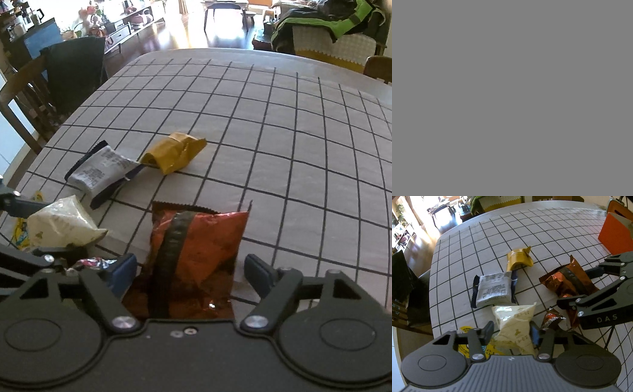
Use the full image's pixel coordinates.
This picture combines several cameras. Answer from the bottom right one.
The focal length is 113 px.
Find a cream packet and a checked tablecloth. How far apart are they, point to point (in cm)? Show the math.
Cream packet: pixel (512, 324), depth: about 12.5 cm
Checked tablecloth: pixel (542, 226), depth: about 28.1 cm
Difference in the image plane: about 25.8 cm
Depth difference = 28.1 - 12.5 = 15.6 cm
Straight-line distance = sqrt(difference in the image plane^2 + depth difference^2) = sqrt(25.8^2 + 15.6^2) = 30.1 cm
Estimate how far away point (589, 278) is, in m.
0.148
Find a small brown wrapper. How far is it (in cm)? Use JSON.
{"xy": [551, 318], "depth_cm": 13.2}
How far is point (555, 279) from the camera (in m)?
0.170
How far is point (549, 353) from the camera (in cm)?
6.2
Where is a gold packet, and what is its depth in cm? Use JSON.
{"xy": [518, 260], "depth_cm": 19.7}
